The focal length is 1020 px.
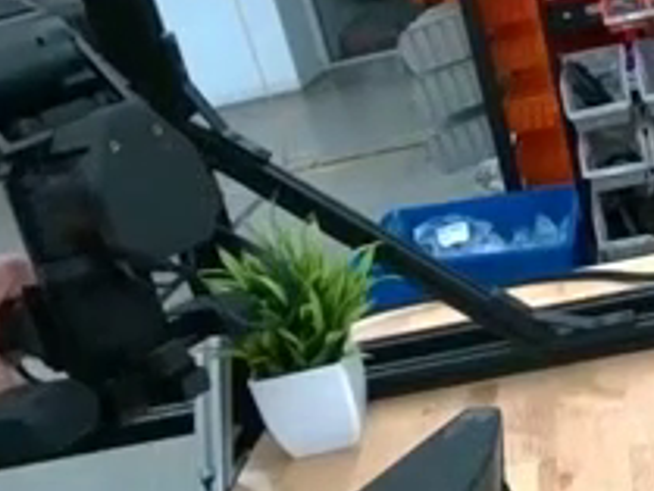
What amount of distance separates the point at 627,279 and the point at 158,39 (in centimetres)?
41.5

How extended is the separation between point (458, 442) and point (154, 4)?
0.675 m

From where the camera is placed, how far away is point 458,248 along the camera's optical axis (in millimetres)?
2485

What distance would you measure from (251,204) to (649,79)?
69.20 inches

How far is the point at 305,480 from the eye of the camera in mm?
696

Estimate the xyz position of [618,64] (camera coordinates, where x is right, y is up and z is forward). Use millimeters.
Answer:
(686, 432, 2316)

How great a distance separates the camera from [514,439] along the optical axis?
0.659 m

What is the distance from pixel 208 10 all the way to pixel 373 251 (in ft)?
16.311

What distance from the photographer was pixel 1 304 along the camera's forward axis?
1.671 feet

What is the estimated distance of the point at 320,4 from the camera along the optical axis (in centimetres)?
543.2

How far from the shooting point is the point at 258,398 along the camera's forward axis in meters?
0.708

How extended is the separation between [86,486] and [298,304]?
2.150 metres

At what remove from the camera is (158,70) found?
724 mm

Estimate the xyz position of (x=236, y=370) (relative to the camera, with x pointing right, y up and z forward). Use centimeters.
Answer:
(-6.0, -8.8, 73.9)

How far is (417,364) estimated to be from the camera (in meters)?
0.769

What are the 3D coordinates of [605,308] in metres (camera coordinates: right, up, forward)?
(0.217, -0.049, 0.765)

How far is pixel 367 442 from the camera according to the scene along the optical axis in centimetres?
71.9
